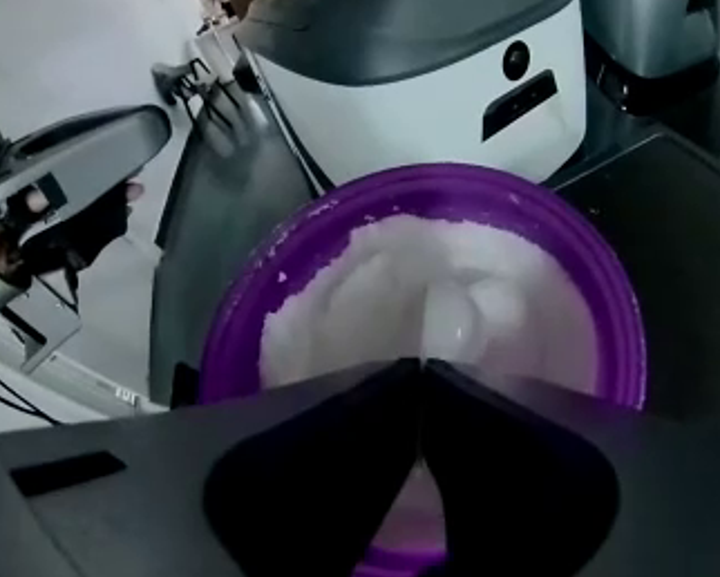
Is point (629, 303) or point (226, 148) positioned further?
point (226, 148)

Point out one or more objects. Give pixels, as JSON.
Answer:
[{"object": "small pale scoop", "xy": [448, 332]}]

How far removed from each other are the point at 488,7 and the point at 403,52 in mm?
120

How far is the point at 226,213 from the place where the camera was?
2.140m

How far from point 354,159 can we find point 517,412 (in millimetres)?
423

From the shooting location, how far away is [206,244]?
2.035 meters

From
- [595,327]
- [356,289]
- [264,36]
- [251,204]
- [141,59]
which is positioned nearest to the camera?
[595,327]

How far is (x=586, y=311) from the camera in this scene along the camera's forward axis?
121mm

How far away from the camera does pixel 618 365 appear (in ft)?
0.312

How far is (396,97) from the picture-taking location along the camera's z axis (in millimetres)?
334

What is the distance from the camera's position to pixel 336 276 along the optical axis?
18.5 cm

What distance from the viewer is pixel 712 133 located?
65.9 cm

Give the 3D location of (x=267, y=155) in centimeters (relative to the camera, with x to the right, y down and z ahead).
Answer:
(-71.6, -94.9, 237.4)

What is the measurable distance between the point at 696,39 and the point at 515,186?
949mm

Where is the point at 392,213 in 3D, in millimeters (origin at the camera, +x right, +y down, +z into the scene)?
(17, -40, 177)

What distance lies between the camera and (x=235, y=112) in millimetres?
3093

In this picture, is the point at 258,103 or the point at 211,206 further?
the point at 258,103

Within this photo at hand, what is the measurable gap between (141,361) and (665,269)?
6.900 ft
